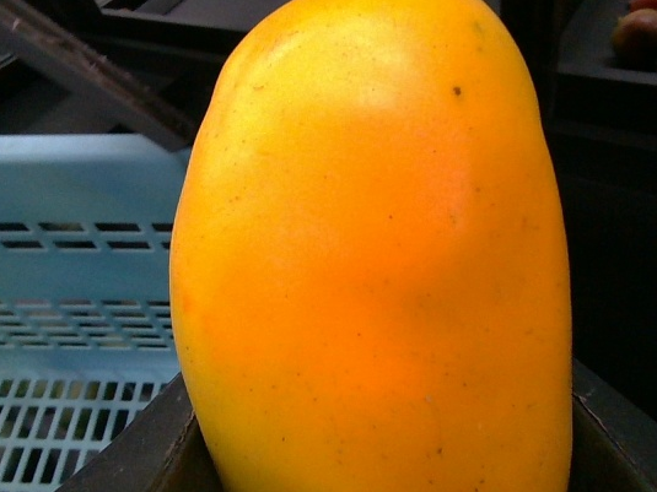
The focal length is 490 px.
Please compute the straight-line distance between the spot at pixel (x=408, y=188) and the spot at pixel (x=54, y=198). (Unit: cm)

24.2

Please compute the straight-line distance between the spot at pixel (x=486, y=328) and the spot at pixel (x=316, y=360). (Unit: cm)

2.2

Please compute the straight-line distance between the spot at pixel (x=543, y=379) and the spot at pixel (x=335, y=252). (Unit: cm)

3.3

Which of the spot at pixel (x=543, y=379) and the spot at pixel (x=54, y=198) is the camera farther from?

spot at pixel (x=54, y=198)

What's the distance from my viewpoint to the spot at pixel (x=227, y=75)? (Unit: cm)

7.1

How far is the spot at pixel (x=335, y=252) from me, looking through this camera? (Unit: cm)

6.2

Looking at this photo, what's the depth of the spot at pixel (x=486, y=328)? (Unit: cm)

6.3

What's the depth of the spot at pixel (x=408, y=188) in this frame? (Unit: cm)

6.2

